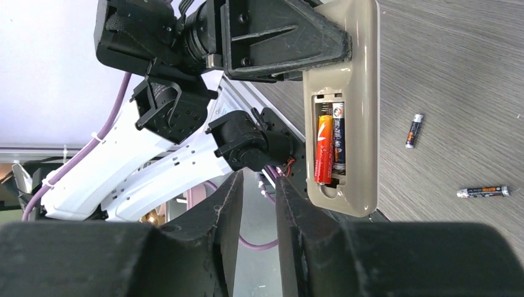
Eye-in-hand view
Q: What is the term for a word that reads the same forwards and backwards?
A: A palindrome
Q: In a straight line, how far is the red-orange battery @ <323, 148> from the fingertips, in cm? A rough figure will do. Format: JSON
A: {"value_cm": 5}
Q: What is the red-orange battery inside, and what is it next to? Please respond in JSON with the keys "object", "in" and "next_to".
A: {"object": "red-orange battery", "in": "open compartment of the beige device", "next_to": "dark battery"}
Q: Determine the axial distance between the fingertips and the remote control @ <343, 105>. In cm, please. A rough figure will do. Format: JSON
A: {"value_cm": 4}
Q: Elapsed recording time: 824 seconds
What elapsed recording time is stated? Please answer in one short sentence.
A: The stated elapsed recording time is 824 seconds.
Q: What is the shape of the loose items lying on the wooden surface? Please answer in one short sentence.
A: They are slender cylinders.
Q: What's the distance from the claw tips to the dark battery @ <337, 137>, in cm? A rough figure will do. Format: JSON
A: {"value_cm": 6}
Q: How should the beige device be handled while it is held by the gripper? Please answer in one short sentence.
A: It should be gripped firmly but gently and kept steady so that its contents do not fall out.
